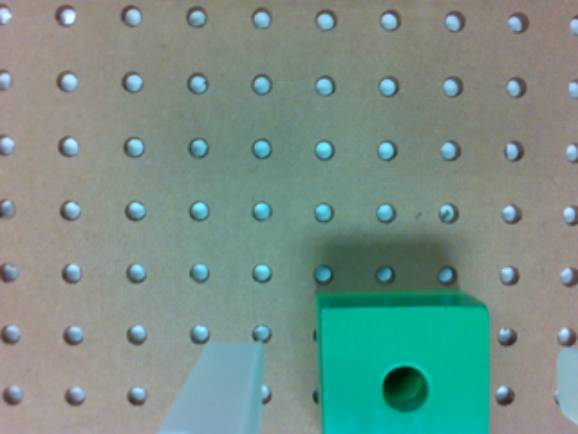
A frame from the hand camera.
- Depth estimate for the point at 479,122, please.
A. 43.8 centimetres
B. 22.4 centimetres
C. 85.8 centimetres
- B
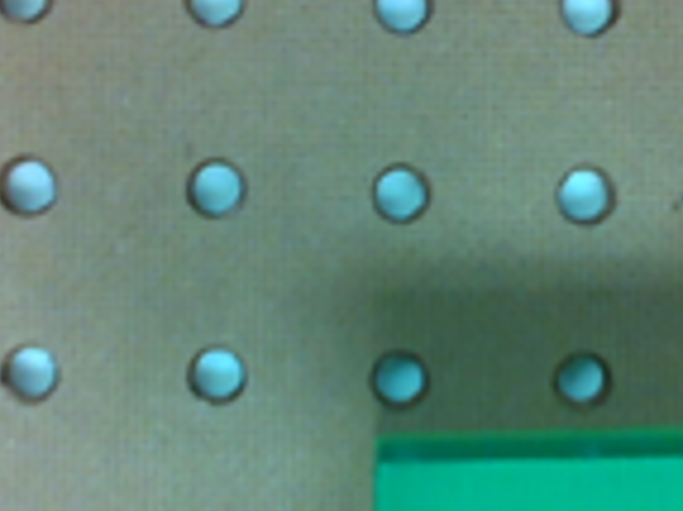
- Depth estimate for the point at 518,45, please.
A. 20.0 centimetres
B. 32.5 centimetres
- A
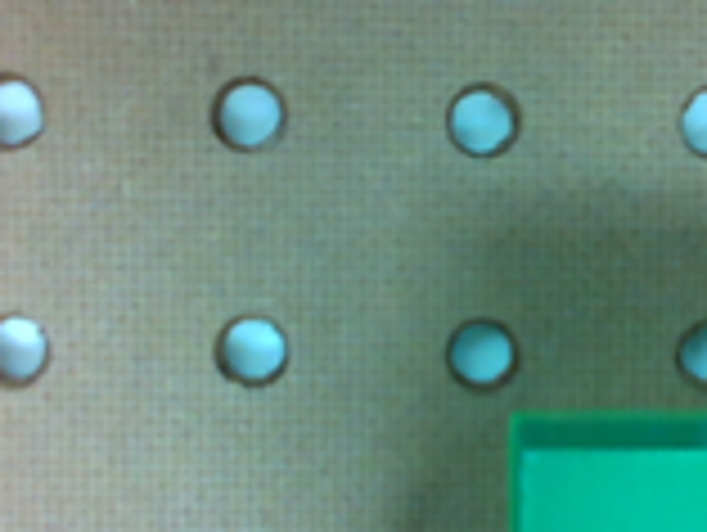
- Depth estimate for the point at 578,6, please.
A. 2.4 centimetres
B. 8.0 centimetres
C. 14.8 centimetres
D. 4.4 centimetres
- C
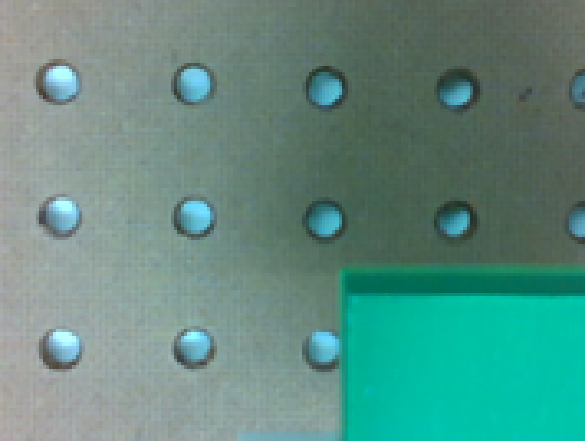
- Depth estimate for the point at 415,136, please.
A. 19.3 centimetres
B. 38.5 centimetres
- A
